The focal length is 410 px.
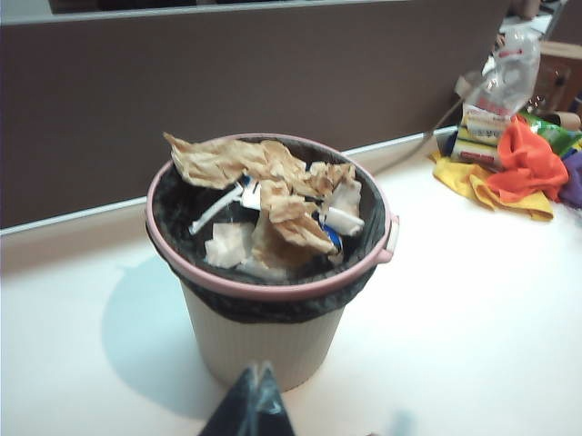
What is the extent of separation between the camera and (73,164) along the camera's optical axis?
664 millimetres

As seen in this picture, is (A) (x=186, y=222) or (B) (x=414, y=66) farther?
(B) (x=414, y=66)

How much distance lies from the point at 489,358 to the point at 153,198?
0.518 meters

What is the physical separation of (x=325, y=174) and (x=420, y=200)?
474 mm

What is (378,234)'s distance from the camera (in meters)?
0.408

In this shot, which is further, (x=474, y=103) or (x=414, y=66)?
(x=474, y=103)

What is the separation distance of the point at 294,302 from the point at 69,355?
0.382 m

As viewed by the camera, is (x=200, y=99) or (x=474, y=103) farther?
(x=474, y=103)

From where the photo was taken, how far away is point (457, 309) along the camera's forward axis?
66.9cm

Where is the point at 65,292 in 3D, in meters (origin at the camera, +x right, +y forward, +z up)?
(-0.353, 0.630, -0.112)

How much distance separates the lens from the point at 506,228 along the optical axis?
82.9cm

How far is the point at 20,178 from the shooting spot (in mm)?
638

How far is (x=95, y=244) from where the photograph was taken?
0.705 m

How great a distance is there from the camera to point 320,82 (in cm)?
78.1

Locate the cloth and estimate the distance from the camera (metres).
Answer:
(523,159), 0.870 metres

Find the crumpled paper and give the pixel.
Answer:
[265, 177]

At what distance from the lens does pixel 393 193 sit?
88.1 cm

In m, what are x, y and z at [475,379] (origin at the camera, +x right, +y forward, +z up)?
(0.247, 0.581, -0.224)

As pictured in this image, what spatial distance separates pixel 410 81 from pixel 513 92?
0.759 feet
